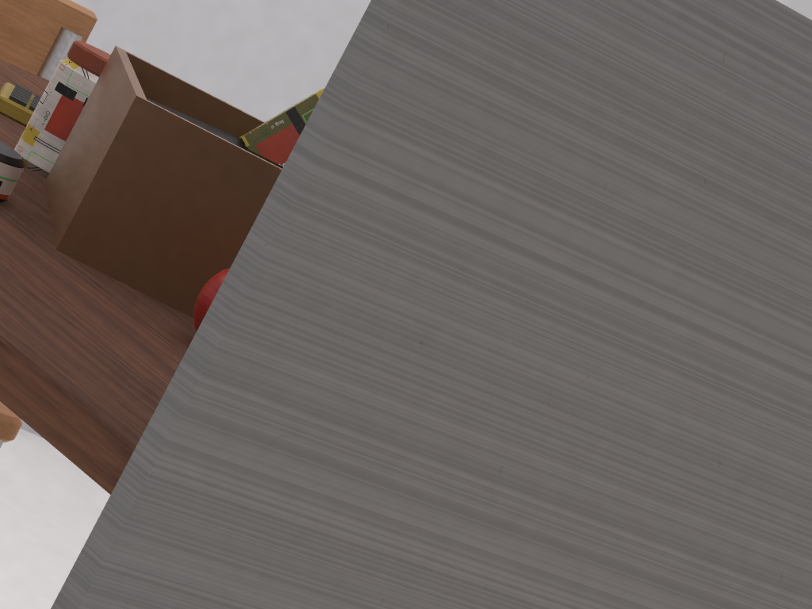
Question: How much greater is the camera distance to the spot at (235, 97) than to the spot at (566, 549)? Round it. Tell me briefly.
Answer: Just about 4.0 m.

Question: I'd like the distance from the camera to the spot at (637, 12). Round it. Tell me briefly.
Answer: Approximately 1.9 m.

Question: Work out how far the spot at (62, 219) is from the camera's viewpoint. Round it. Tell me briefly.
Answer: Estimated at 2.4 m.

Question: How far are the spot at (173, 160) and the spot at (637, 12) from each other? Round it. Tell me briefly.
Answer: About 0.6 m apart.

